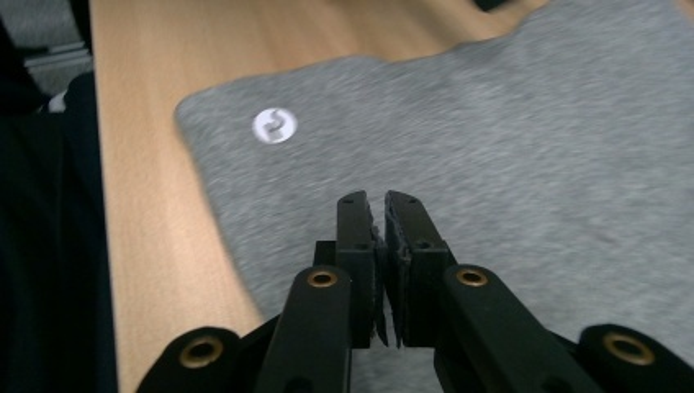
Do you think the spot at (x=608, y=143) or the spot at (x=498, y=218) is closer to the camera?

The spot at (x=498, y=218), it seems.

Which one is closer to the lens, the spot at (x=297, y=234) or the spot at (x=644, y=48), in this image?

Closer: the spot at (x=297, y=234)

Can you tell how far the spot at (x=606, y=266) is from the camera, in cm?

About 12.9 centimetres.

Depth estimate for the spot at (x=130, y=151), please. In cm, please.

15.0 centimetres.

